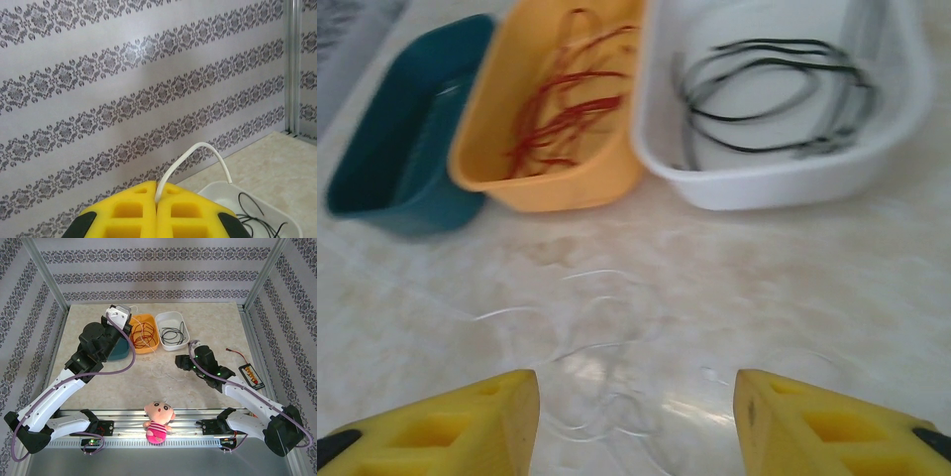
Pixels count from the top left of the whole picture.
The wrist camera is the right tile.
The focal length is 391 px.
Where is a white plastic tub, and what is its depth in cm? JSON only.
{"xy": [782, 184], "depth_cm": 21.9}
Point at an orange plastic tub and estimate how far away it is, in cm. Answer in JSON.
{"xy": [555, 184], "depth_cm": 27.3}
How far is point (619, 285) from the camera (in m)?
0.29
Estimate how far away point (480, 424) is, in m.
0.07
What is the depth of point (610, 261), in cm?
29.9
